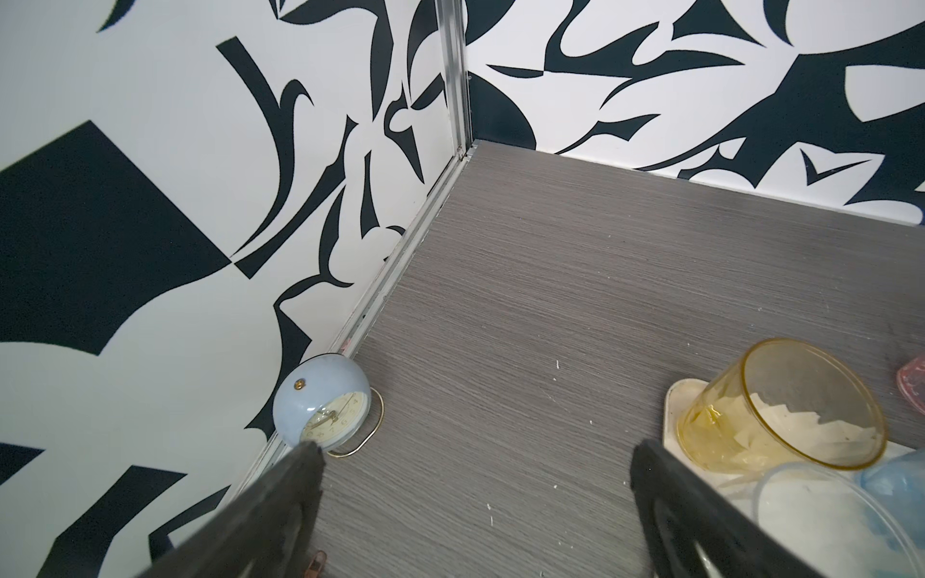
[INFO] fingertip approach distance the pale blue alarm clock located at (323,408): 6.0 in.
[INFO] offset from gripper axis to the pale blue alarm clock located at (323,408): Left by 5.2 in / down by 5.7 in.
